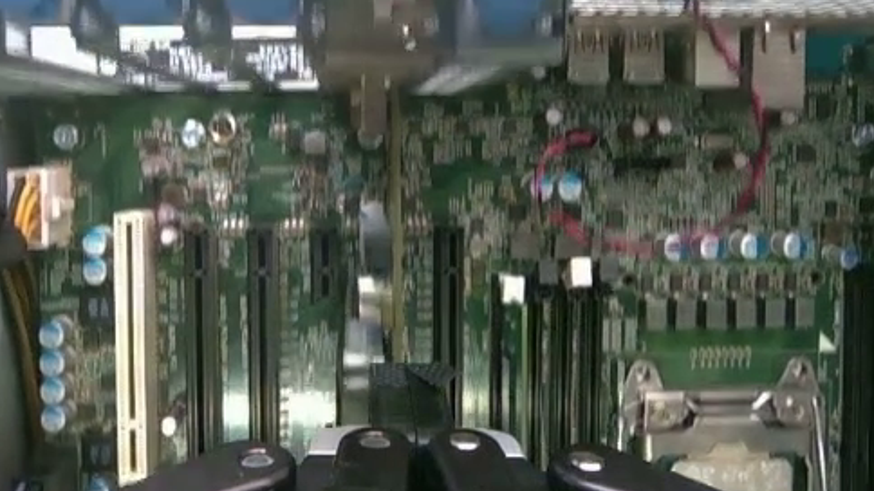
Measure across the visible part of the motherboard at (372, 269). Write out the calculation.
Physical size ~ 27.5 cm
Edges: (42, 262), (849, 281)
Size in the image = sqrt((849 - 42)**2 + (281 - 262)**2) = 807 px
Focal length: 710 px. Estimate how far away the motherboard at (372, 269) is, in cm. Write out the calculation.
Distance = focal length * physical size / size in the image = 710 * 27.5 / 807 = 24.2 cm
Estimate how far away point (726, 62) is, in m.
0.21
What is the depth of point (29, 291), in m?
0.23
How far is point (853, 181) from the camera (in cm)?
24.4
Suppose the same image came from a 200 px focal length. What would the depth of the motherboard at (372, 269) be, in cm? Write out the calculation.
Distance = focal length * physical size / size in the image = 200 * 27.5 / 807 = 6.8 cm
